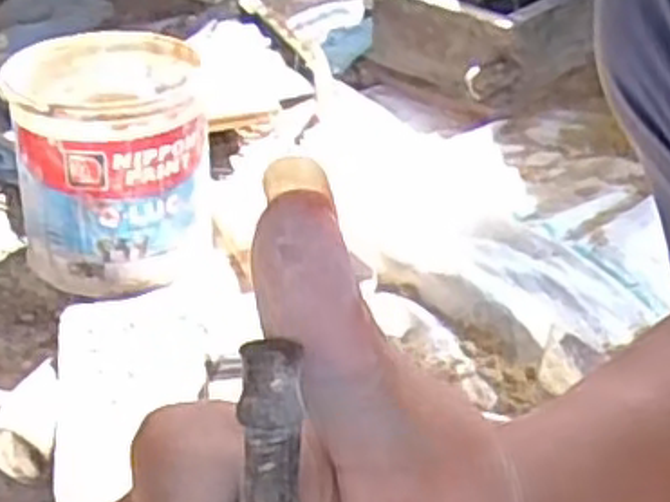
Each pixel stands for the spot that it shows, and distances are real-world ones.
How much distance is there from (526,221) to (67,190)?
46.2 cm

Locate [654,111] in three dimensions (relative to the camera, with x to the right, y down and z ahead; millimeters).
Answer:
(151, -66, 496)

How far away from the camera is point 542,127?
4.049 feet

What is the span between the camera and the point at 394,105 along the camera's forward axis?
1257 mm

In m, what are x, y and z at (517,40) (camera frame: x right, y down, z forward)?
(0.216, -0.250, 1.231)

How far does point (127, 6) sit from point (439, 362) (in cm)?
81.3

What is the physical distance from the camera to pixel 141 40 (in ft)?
3.073

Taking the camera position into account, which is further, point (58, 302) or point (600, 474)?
point (58, 302)

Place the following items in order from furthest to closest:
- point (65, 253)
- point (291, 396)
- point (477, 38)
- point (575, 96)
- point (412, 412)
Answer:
point (575, 96), point (477, 38), point (65, 253), point (412, 412), point (291, 396)

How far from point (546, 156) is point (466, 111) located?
0.113 meters

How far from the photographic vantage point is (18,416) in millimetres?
741

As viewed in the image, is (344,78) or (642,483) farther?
(344,78)

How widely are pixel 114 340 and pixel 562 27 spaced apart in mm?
777

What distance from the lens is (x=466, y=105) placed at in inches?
48.35

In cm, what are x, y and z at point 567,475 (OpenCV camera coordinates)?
(6.0, 5.8, 27.2)

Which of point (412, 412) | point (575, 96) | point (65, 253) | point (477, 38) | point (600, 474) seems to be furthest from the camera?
point (575, 96)

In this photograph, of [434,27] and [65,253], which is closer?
[65,253]

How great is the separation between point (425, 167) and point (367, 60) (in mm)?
215

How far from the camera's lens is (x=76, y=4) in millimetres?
1420

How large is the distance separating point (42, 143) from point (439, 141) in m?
0.526

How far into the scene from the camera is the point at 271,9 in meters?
1.435

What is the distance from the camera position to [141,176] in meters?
0.862

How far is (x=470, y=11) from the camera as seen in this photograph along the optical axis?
1.240 meters
